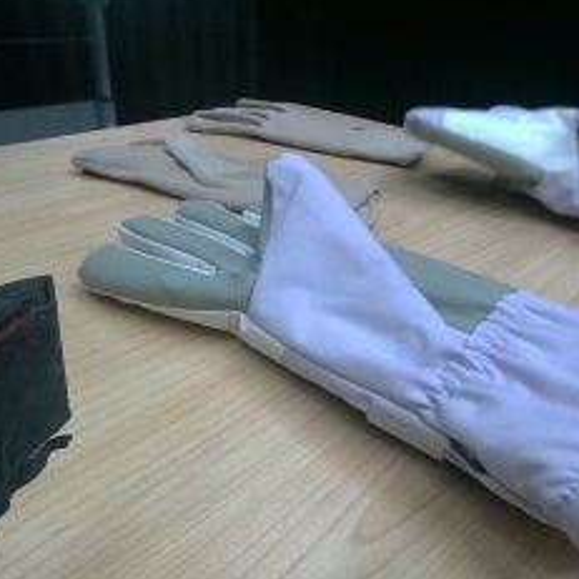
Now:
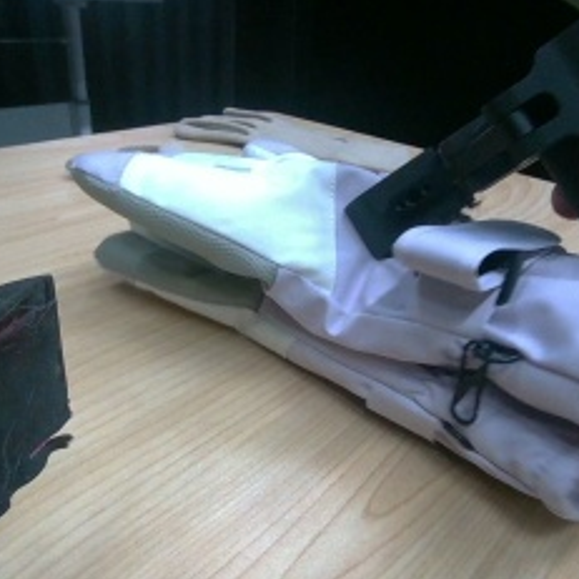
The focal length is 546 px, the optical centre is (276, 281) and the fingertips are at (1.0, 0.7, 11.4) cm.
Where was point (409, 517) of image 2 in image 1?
[403, 541]
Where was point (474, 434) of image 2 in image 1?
[485, 456]
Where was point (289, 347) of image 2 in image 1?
[283, 352]
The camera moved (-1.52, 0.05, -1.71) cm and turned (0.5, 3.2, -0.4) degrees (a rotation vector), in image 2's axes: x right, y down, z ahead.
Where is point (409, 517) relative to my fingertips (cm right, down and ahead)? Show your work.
In image 1: (403, 541)
Lens distortion: small
Without the rotation = (403, 541) rotated by (-0.5, -3.2, 0.4) degrees = (370, 545)
Disparity in x = 370 - 409 = -39 px
Pixels from centre = 370 - 276 = 94 px
Depth = (focal length × move right - pixels from centre × move ahead) / disparity = (546 × (-1.52) - 94 × (-1.71)) / (-39) = (-829.92 - (-160.74)) / (-39) = -669.18 / (-39) = 17.2 cm
Right of the camera = (x - centre x) × depth / focal length = (409 - 276) × 17.2 / 546 = 4.2 cm
Down from the camera = (y - centre y) × depth / focal length = (517 - 281) × 17.2 / 546 = 7.4 cm
From the fingertips = (right, down, depth) - fingertips = (4.2, 7.4, 17.2) - (1.0, 0.7, 11.4) = (3.2, 6.7, 5.8) cm
Between the fingers? no
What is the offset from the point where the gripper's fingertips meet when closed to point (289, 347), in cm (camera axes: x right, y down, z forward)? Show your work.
In image 1: (283, 352)
Lens distortion: small
Without the rotation = (283, 352) rotated by (-0.5, -3.2, 0.4) degrees = (252, 357)
Disparity in x = 252 - 289 = -37 px
Pixels from centre = 252 - 276 = -24 px
Depth = (focal length × move right - pixels from centre × move ahead) / disparity = (546 × (-1.52) - (-24) × (-1.71)) / (-37) = (-829.92 - 41.04) / (-37) = -870.96 / (-37) = 23.5 cm
Right of the camera = (x - centre x) × depth / focal length = (289 - 276) × 23.5 / 546 = 0.6 cm
Down from the camera = (y - centre y) × depth / focal length = (347 - 281) × 23.5 / 546 = 2.8 cm
From the fingertips = (right, down, depth) - fingertips = (0.6, 2.8, 23.5) - (1.0, 0.7, 11.4) = (-0.4, 2.1, 12.1) cm
Between the fingers? no
